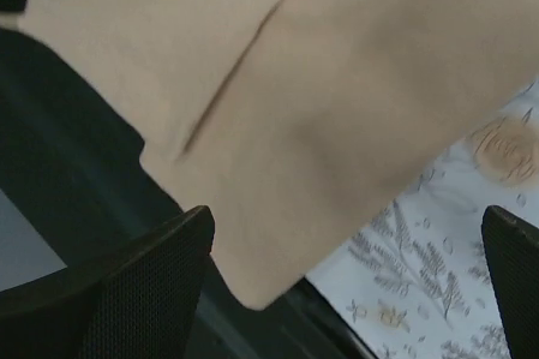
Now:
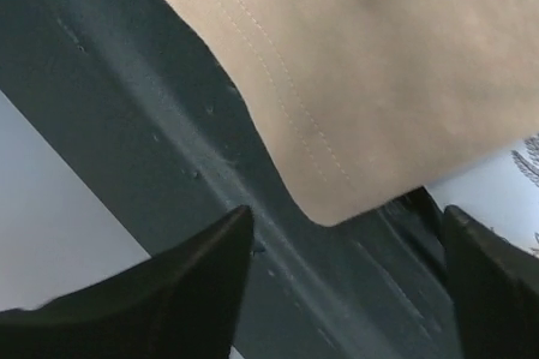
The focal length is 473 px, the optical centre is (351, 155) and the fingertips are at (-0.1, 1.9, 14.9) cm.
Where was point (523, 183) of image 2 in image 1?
[360, 267]
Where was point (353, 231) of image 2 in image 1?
[278, 319]
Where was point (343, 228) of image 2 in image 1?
[272, 318]
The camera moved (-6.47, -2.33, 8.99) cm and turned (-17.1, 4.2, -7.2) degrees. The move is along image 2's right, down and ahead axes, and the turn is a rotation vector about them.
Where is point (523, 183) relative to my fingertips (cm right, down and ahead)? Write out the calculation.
In image 1: (360, 267)
Lens distortion: small
Corrected for the turn = (360, 267) rotated by (17.1, -4.2, 7.2) degrees = (320, 122)
Shift in x = 320 - 523 = -203 px
Pixels from centre = 320 - 351 = -31 px
Depth = (focal length * move right - pixels from centre * move ahead) / shift = (473 * (-6.47) - (-31) * 8.99) / (-203) = (-3060.31 - (-278.69)) / (-203) = -2781.62 / (-203) = 13.7 cm
Right of the camera = (x - centre x) * depth / focal length = (523 - 351) * 13.7 / 473 = 5.0 cm
Down from the camera = (y - centre y) * depth / focal length = (183 - 155) * 13.7 / 473 = 0.8 cm
Offset = (right, down, depth) - fingertips = (5.0, 0.8, 13.7) - (-0.1, 1.9, 14.9) = (5.1, -1.1, -1.2) cm
Between the fingers? no
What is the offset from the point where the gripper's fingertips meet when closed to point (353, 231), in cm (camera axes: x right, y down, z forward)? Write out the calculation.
In image 1: (278, 319)
Lens distortion: small
Corrected for the turn = (278, 319) rotated by (17.1, -4.2, 7.2) degrees = (236, 161)
Shift in x = 236 - 353 = -117 px
Pixels from centre = 236 - 351 = -115 px
Depth = (focal length * move right - pixels from centre * move ahead) / shift = (473 * (-6.47) - (-115) * 8.99) / (-117) = (-3060.31 - (-1033.85)) / (-117) = -2026.46 / (-117) = 17.3 cm
Right of the camera = (x - centre x) * depth / focal length = (353 - 351) * 17.3 / 473 = 0.1 cm
Down from the camera = (y - centre y) * depth / focal length = (231 - 155) * 17.3 / 473 = 2.8 cm
Offset = (right, down, depth) - fingertips = (0.1, 2.8, 17.3) - (-0.1, 1.9, 14.9) = (0.2, 0.9, 2.4) cm
Between the fingers? no
